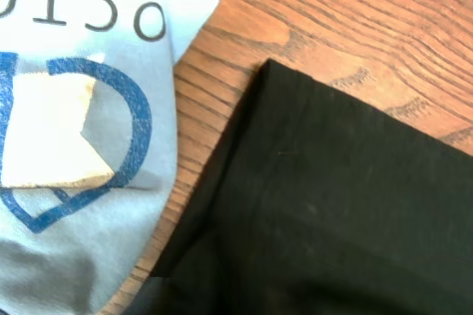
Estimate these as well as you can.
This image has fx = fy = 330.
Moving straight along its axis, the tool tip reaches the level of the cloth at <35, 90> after 0.048 meters.
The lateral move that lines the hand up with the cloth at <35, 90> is 0.065 meters to the left.
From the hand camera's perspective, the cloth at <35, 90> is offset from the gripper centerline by 0.050 meters up.
